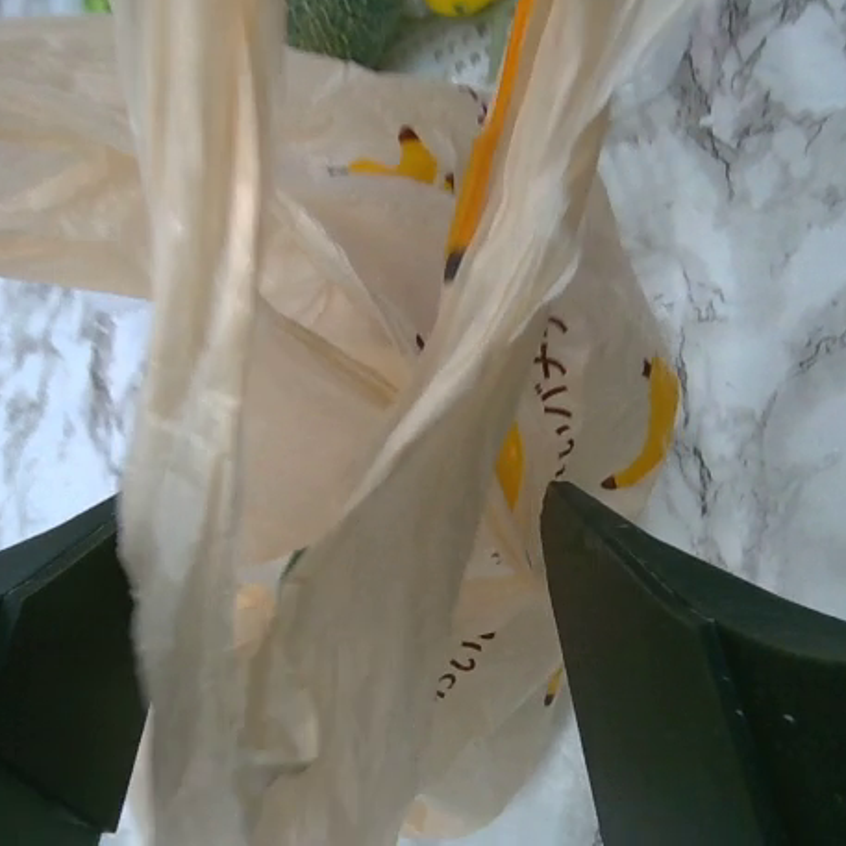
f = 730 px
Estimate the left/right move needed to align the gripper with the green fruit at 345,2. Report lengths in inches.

Should be 0.6 inches to the left.

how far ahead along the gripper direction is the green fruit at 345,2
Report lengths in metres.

Approximately 0.315 metres.

